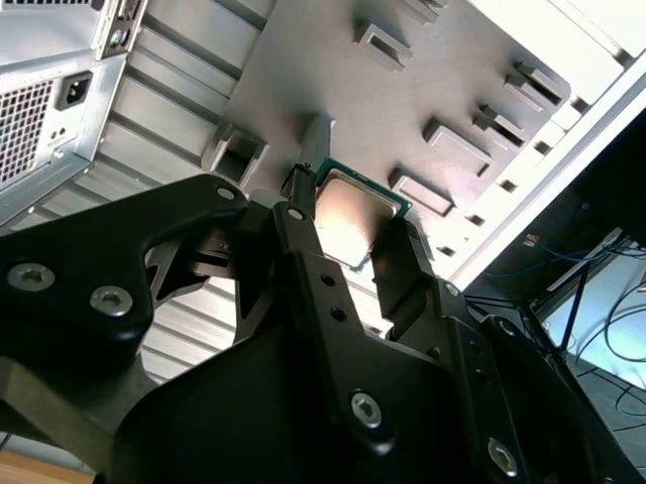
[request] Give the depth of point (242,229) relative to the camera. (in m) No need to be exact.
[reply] 0.11 m.
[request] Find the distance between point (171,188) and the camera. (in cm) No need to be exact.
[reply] 10 cm.
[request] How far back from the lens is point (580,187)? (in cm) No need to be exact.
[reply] 122 cm.
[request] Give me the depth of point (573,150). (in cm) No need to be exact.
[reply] 33 cm.
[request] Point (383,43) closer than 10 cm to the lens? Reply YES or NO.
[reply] NO.
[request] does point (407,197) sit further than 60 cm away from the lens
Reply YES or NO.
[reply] NO.
